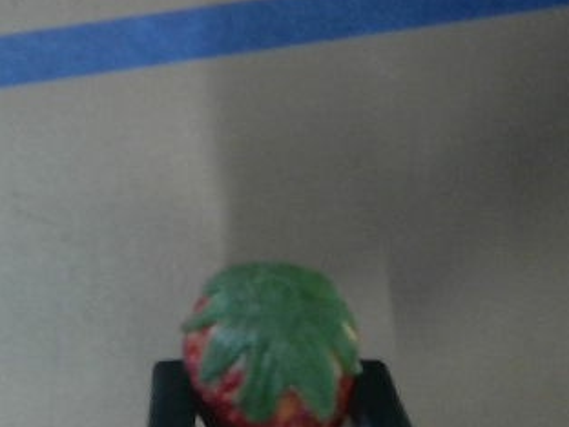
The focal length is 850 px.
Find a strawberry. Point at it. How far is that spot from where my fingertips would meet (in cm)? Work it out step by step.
Where the fingertips would meet: pixel (269, 415), depth ≈ 16.0 cm
Strawberry: pixel (268, 343), depth ≈ 13.0 cm
Ahead = object depth − fingertip depth = 13.0 − 16.0 = -3.0 cm
Right of the fingertips ≈ -0.2 cm
Down from the fingertips ≈ -2.2 cm
Total distance = √(ahead² + right² + down²) = √((-3.0)² + (-0.2)² + (-2.2)²) = 3.7 cm
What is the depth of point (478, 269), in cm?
17.7
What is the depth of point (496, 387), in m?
0.18
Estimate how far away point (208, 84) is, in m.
0.17
